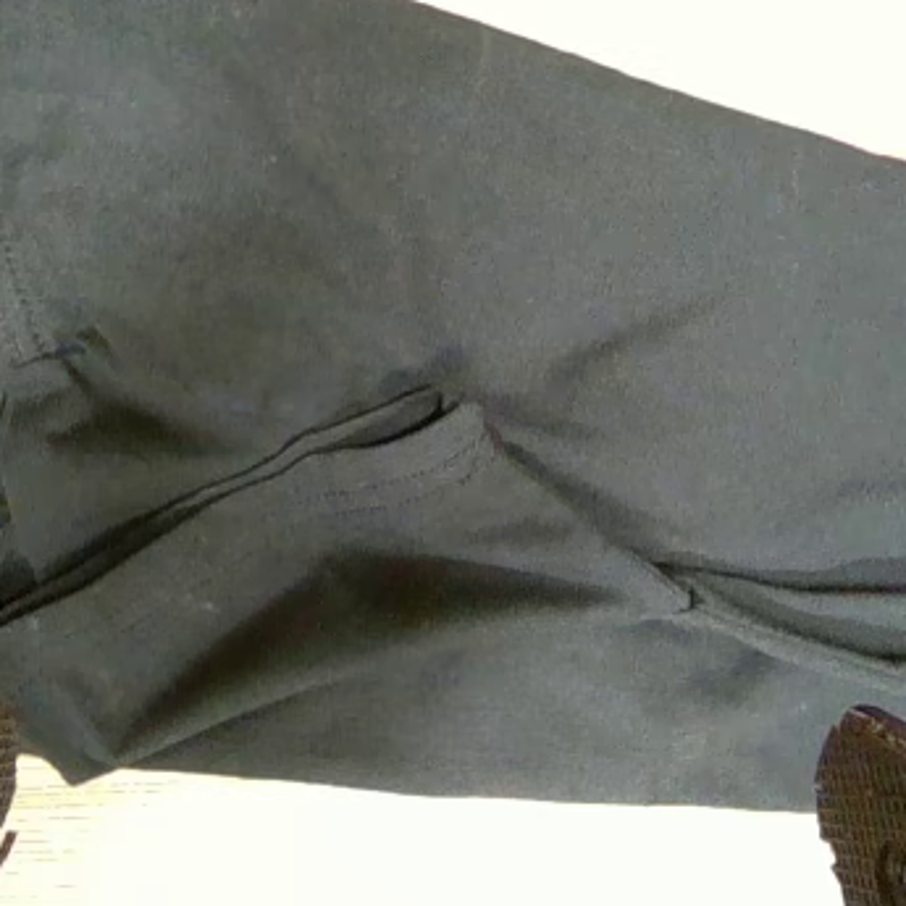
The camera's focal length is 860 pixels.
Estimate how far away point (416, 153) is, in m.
0.231
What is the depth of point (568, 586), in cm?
25.2
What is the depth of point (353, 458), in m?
0.245
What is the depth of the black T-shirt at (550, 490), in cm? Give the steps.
Physical size: about 21.8 cm
Edge pixels: (536, 798), (571, 58)
Size in pixels = sqrt((571 - 536)^2 + (798 - 58)^2) = 741 px
Depth = focal length * physical size / size in pixels = 860 * 21.8 / 741 = 25.3 cm
